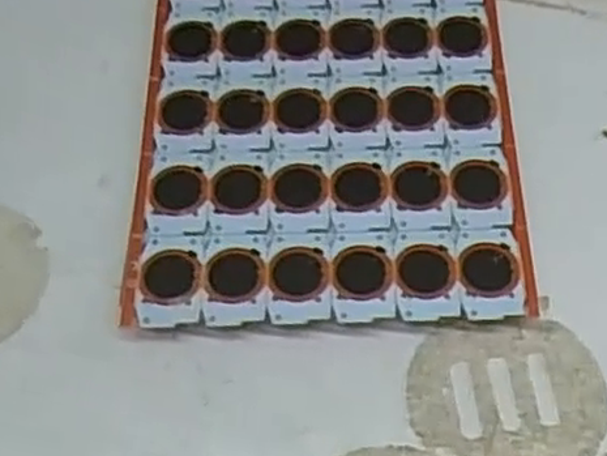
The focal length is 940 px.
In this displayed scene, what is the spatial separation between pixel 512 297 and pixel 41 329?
13.5 cm

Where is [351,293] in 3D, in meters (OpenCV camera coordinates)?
(0.014, 0.019, 0.266)

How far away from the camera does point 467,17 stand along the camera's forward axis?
322 millimetres

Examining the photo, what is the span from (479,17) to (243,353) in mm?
143

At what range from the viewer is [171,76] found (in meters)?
0.314

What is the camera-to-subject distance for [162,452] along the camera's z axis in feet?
0.835

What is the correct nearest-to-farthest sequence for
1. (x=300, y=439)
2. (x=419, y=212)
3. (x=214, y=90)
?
1. (x=300, y=439)
2. (x=419, y=212)
3. (x=214, y=90)

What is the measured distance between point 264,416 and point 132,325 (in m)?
0.045

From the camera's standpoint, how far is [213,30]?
0.324 metres

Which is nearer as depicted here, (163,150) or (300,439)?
(300,439)

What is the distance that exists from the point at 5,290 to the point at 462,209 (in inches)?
5.39

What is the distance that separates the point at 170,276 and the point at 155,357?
2.3cm

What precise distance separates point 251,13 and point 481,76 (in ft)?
0.272

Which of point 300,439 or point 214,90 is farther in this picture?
point 214,90

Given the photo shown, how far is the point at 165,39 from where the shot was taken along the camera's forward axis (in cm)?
32.2

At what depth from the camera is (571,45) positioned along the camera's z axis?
0.323 meters

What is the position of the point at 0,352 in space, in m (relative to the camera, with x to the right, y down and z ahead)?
(-0.085, 0.035, 0.271)

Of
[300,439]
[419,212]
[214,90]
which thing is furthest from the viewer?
[214,90]

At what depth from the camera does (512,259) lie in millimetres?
270

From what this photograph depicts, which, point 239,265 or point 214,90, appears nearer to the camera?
point 239,265

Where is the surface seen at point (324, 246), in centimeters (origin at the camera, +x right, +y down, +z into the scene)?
(0.6, 0.5, 27.6)

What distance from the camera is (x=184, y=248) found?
0.277 meters

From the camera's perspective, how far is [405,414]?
255mm
